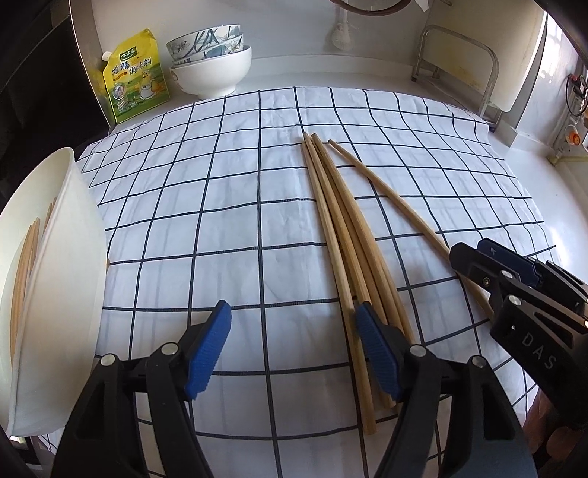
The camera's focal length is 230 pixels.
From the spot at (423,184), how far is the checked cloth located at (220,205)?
around 180mm
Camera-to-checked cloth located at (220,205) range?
around 172mm
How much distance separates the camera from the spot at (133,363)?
around 65mm
